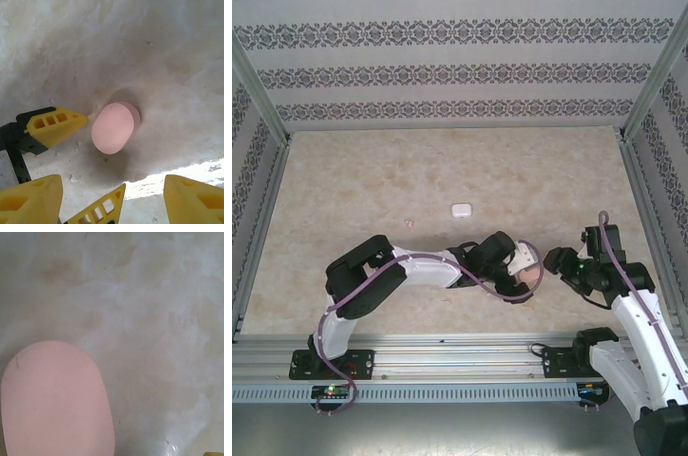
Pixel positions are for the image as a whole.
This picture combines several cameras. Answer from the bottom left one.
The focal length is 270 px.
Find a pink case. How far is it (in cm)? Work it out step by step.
Location: (57, 420)
Edge pixels: (3, 430), (110, 409)
Size in the image = √((110 - 3)² + (430 - 409)²) = 109 px
Real size ≈ 3.9 cm
Distance = focal length · real size / size in the image = 270 · 3.9 / 109 = 9.7 cm
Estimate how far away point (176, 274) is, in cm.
16.4
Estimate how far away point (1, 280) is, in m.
0.143
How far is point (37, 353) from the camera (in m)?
0.105
